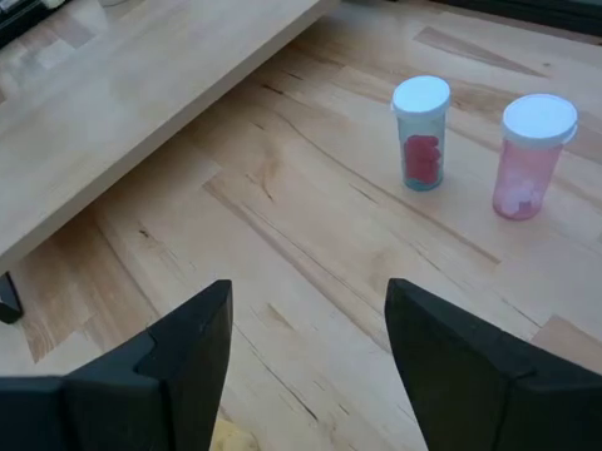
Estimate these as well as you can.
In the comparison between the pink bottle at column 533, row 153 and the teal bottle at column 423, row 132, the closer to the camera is the pink bottle.
